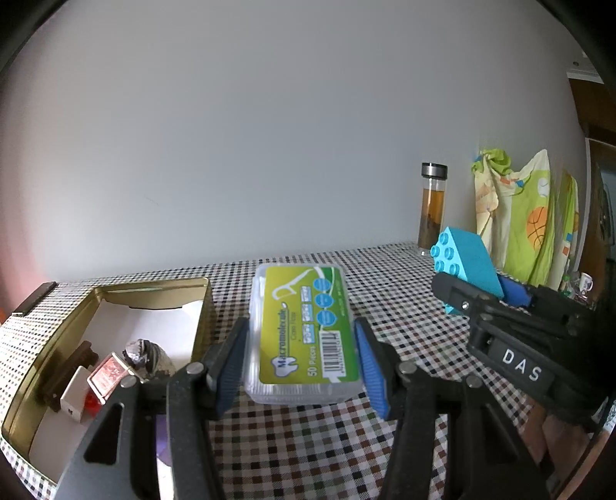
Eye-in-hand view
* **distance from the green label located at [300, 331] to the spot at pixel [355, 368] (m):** 0.030
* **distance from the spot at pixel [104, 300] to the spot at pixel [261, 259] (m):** 0.317
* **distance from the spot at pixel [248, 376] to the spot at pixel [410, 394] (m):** 0.065
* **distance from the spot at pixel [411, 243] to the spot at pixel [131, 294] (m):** 0.626
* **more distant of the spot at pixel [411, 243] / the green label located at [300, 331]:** spot at pixel [411, 243]
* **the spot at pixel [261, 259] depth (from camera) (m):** 0.484
